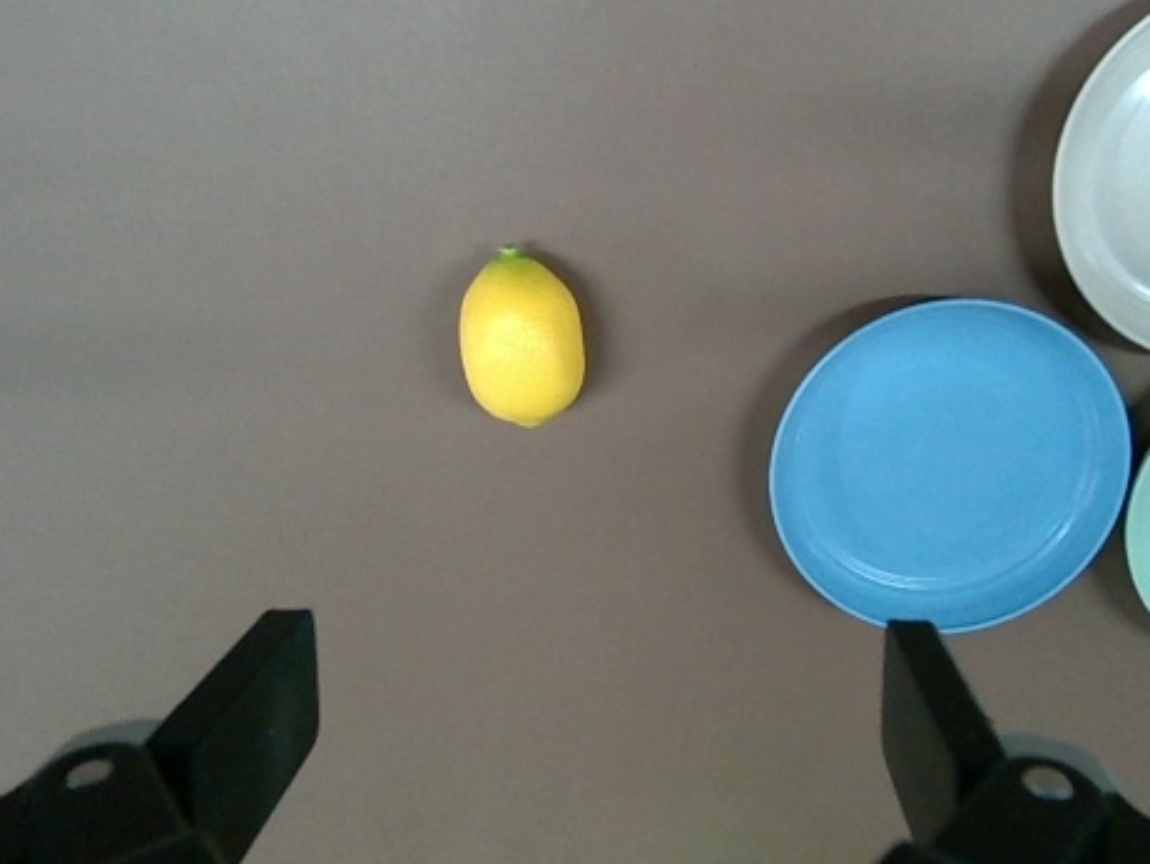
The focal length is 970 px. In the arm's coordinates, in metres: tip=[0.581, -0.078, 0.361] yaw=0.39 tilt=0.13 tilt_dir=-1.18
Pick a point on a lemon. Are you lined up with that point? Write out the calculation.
Lemon: pixel (518, 309)
Spot straight below the gripper: (642, 267)
Error right in the image ≈ -0.059 m
Error up in the image ≈ -0.009 m
Image right, in the arm's axes = (cos(yaw), sin(yaw)) = (cos(0.39), sin(0.39)) = (0.925, 0.380)
Image up, in the arm's axes = (-sin(yaw), cos(yaw)) = (-0.380, 0.925)
Move = error right × image right + error up × image up = -0.059 × (0.925, 0.380) + (-0.009) × (-0.380, 0.925) = (-0.051, -0.031) m
New position = tip + move = (0.581, -0.078) + (-0.051, -0.031) = (0.530, -0.109) m
Distance to move = √((-0.051)² + (-0.031)²) = 0.060 m
Lined up (within 0.02 m)? 0.060 ≥ 0.02, so no
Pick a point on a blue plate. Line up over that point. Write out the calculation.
Blue plate: pixel (949, 459)
Spot straight below the gripper: (642, 267)
Error right in the image ≈ 0.171 m
Error up in the image ≈ -0.113 m
Image right, in the arm's axes = (cos(yaw), sin(yaw)) = (cos(0.39), sin(0.39)) = (0.925, 0.380)
Image up, in the arm's axes = (-sin(yaw), cos(yaw)) = (-0.380, 0.925)
Move = error right × image right + error up × image up = 0.171 × (0.925, 0.380) + (-0.113) × (-0.380, 0.925) = (0.201, -0.040) m
New position = tip + move = (0.581, -0.078) + (0.201, -0.040) = (0.782, -0.118) m
Distance to move = √(0.201² + (-0.040)²) = 0.205 m
Lined up to begin with (within 0.02 m)? 0.205 ≥ 0.02, so no
